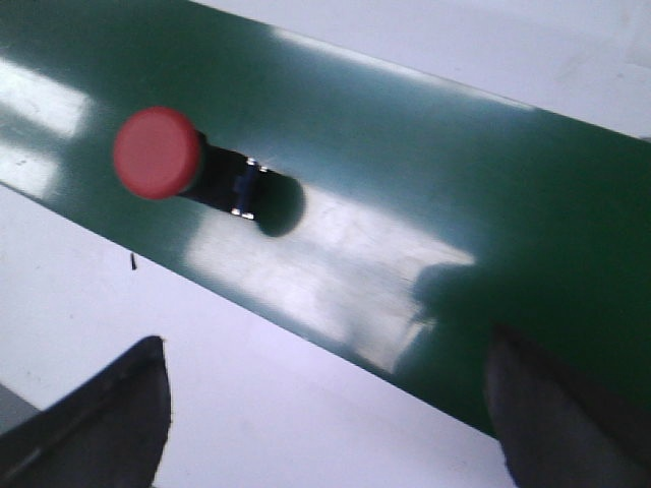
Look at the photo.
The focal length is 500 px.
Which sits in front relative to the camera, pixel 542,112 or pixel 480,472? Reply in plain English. Pixel 542,112.
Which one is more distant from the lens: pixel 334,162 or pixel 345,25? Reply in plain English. It would be pixel 345,25.
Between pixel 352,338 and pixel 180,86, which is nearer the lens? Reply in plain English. Pixel 352,338 is nearer the lens.
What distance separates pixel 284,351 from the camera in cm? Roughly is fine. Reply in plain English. Close to 33 cm.
